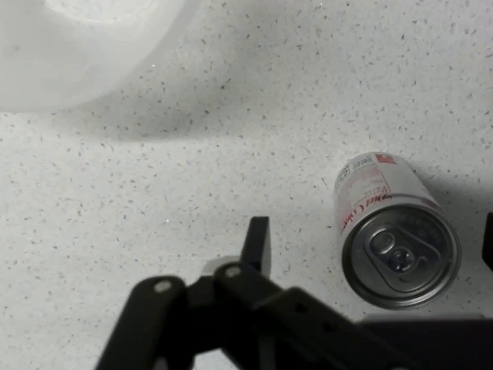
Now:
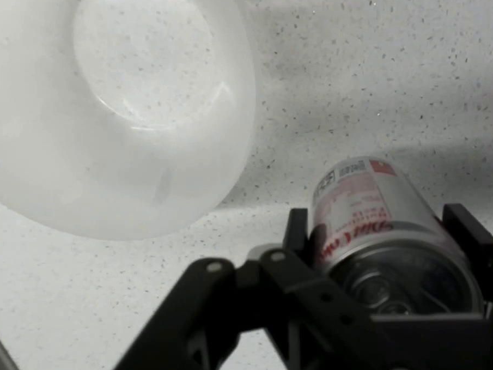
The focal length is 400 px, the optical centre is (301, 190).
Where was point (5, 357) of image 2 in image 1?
out of view
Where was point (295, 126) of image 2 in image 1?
[258, 38]
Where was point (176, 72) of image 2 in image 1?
out of view
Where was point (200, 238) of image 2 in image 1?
[130, 178]
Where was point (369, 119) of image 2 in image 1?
[343, 36]
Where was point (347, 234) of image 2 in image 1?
moved
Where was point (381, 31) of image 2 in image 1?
out of view
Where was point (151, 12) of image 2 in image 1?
out of view
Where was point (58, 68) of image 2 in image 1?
out of view
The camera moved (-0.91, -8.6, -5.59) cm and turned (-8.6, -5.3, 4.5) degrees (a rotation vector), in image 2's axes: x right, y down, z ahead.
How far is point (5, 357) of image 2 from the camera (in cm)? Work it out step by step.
Match in image 1: out of view, so can't triangulate
Depth ≈ 42.3 cm
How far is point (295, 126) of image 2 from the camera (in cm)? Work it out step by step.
Match in image 1: (258, 38)
Lens distortion: small
Without the rotation = (258, 38) rotated by (8.6, 5.3, -4.5) degrees = (278, -31)
Shift in y = -31 - 126 = -157 px
Pixels from centre = -31 - 190 = -221 px
Depth = (focal length * move down - pixels from centre * move ahead) / shift = (400 * (-8.6) - (-221) * (-5.59)) / (-157) = (-3440 - 1235.39) / (-157) = -4675.39 / (-157) = 29.8 cm
